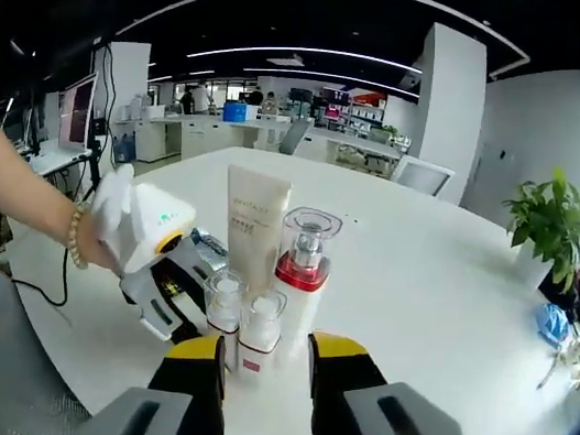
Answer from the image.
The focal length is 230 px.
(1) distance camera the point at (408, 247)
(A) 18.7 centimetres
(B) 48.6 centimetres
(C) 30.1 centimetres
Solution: B
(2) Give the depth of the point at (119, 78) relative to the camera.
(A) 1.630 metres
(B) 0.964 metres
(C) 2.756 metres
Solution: C
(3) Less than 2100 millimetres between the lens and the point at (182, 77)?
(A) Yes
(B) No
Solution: B
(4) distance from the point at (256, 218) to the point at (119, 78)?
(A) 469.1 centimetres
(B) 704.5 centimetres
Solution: A
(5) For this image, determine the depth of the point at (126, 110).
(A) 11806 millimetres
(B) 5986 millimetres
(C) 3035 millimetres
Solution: C
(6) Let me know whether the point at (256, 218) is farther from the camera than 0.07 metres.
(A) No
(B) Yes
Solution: B
